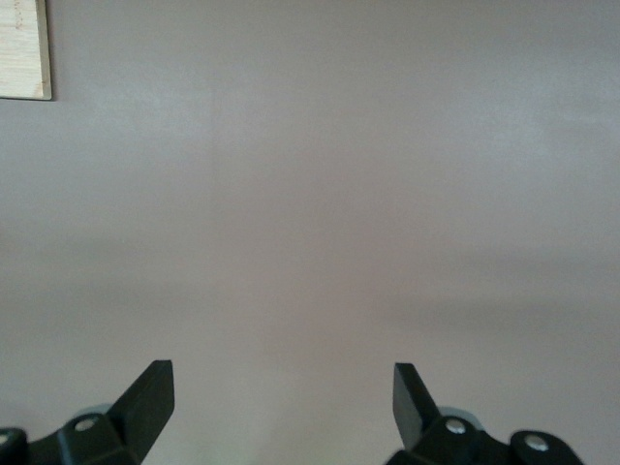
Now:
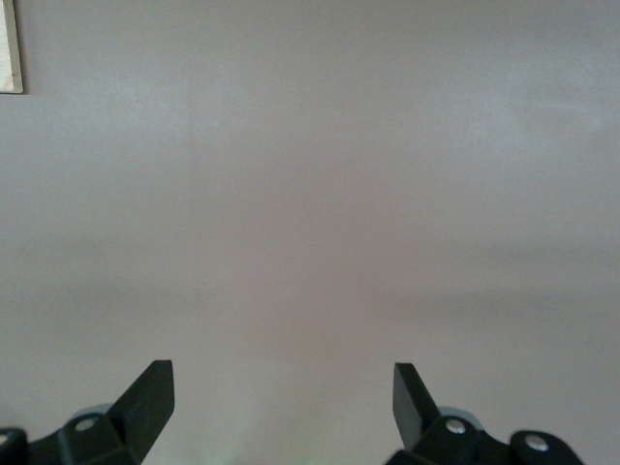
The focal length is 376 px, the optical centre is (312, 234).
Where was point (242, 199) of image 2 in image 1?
[262, 206]
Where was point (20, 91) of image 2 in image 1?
[49, 98]
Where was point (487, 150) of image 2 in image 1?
[510, 162]
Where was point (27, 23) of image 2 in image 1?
[59, 33]
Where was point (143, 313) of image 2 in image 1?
[161, 318]
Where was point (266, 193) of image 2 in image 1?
[287, 201]
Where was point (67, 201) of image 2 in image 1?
[90, 206]
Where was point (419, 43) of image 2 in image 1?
[444, 54]
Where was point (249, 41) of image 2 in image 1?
[273, 50]
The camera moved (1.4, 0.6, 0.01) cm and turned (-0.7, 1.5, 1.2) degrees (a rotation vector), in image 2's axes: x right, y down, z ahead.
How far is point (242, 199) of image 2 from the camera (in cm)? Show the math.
In image 1: (262, 206)
Lens distortion: small
Without the rotation = (262, 206) rotated by (0.7, -1.5, -1.2) degrees = (251, 202)
Parallax in x = 251 − 242 = 9 px, too small to triangulate
Estimated depth ≈ 54.9 cm
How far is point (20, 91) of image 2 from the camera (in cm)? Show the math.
In image 1: (49, 98)
Lens distortion: small
Without the rotation = (49, 98) rotated by (0.7, -1.5, -1.2) degrees = (30, 96)
Parallax in x = 30 − 20 = 10 px
Pixels from centre = 30 − 312 = -282 px
Depth = (focal length × move right − pixels from centre × move ahead) / parallax = (376 × 1.4 − (-282) × 0.01) / 10 = (526.4 − (-2.82)) / 10 = 529.22 / 10 = 52.9 cm
